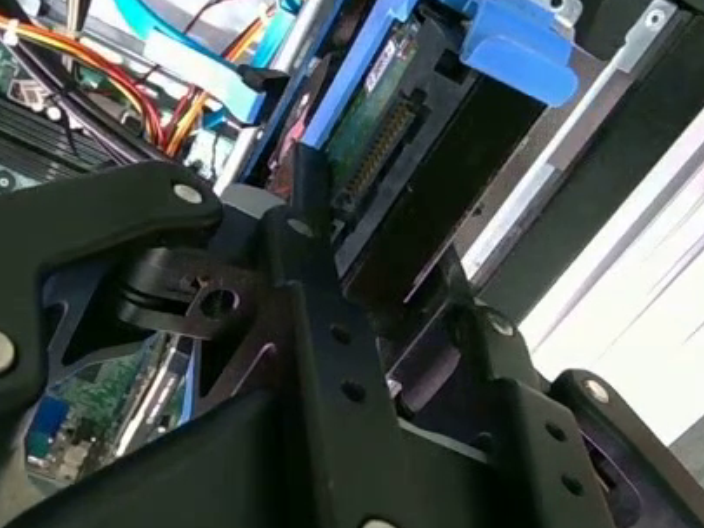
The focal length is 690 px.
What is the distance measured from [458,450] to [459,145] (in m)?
0.05

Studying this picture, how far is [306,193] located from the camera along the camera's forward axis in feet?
0.42

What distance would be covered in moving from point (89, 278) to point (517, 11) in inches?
3.33

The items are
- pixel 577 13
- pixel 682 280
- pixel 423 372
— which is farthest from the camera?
pixel 682 280

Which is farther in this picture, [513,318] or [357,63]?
[513,318]

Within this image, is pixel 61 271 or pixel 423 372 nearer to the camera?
pixel 61 271

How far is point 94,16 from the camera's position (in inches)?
13.19

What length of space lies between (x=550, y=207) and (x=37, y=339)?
162 millimetres

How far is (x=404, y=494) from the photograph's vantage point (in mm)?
71

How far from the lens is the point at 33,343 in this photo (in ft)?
0.23

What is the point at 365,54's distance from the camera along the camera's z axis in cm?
14.4

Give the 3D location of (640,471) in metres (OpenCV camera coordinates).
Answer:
(0.043, 0.031, 0.106)

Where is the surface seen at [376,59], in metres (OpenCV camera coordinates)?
(0.005, -0.042, 0.143)

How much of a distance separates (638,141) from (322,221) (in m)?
0.11

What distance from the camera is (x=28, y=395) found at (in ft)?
0.21

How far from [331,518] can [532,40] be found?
0.08 meters

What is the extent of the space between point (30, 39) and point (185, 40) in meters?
0.11

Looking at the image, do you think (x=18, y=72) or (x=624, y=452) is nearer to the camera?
(x=624, y=452)

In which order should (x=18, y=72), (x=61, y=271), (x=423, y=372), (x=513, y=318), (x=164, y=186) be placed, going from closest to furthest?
(x=61, y=271)
(x=164, y=186)
(x=423, y=372)
(x=513, y=318)
(x=18, y=72)

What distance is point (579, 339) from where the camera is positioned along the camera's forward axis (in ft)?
1.48

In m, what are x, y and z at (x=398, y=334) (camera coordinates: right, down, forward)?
(0.009, 0.014, 0.138)

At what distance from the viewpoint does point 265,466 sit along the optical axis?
0.07 metres

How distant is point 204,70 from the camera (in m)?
0.16
